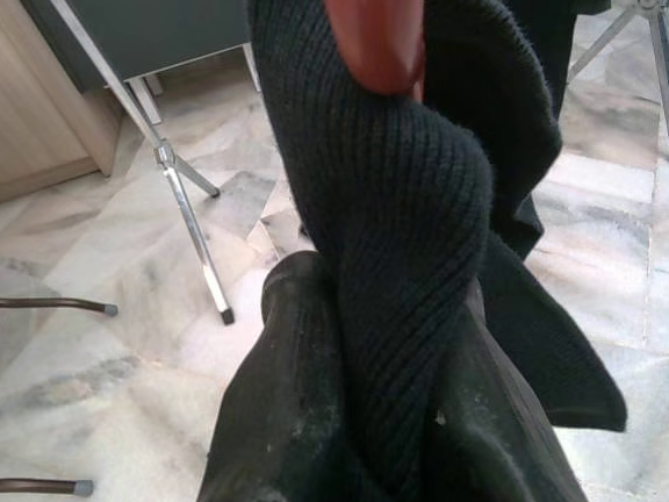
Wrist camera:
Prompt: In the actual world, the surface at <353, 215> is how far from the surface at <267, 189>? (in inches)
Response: It comes to 48.0 in.

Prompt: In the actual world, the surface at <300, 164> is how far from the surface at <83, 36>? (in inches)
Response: It comes to 31.5 in.

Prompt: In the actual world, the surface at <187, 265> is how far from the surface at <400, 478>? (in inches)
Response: It comes to 44.1 in.

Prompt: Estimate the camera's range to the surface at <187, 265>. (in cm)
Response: Estimated at 111.6 cm.

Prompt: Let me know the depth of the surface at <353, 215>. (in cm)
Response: Around 6.3 cm.

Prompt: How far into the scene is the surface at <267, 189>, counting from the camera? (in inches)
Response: That's 49.5 in.

